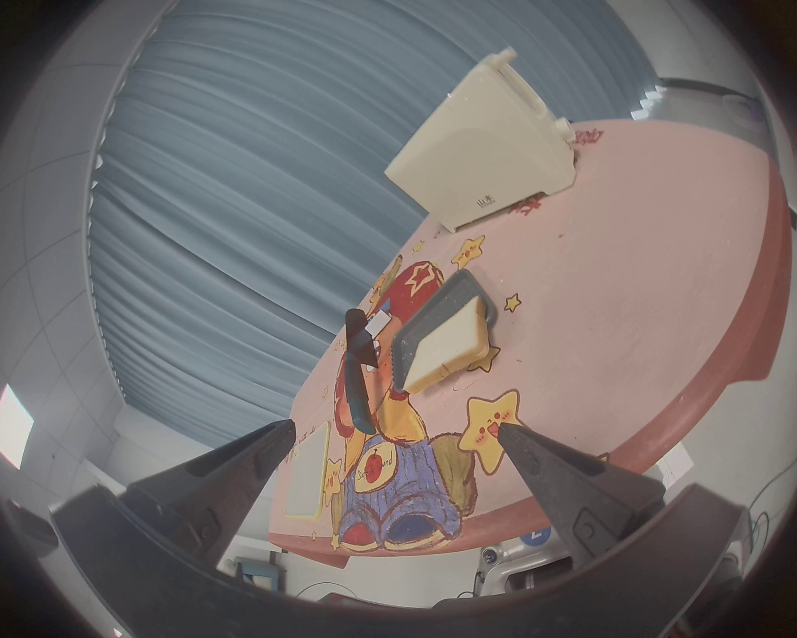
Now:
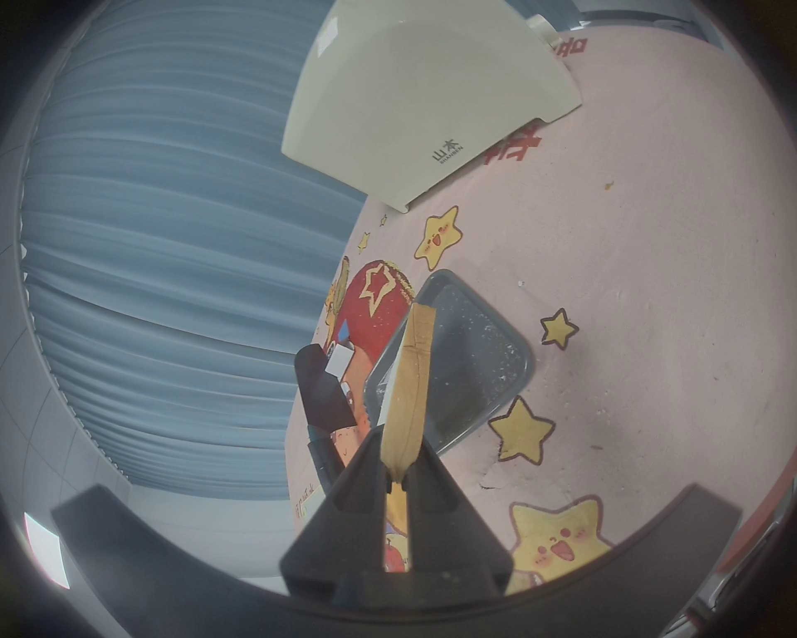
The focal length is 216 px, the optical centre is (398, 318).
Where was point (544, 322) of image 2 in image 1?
[507, 299]
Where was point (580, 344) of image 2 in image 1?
[520, 309]
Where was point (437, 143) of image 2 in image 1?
[480, 196]
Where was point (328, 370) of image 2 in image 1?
[366, 329]
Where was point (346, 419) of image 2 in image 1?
[373, 362]
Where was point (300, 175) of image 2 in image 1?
[376, 180]
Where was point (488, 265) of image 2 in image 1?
[489, 270]
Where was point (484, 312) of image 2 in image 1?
[479, 292]
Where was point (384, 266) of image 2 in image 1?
[429, 265]
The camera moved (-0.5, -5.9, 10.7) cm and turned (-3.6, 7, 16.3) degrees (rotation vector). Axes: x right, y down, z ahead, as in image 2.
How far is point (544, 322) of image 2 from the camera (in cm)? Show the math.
Same point in image 1: (507, 299)
Lens distortion: too large to triangulate
Depth: about 10.0 cm
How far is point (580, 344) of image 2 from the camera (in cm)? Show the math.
Same point in image 1: (520, 309)
Lens distortion: too large to triangulate
Depth: about 8.2 cm
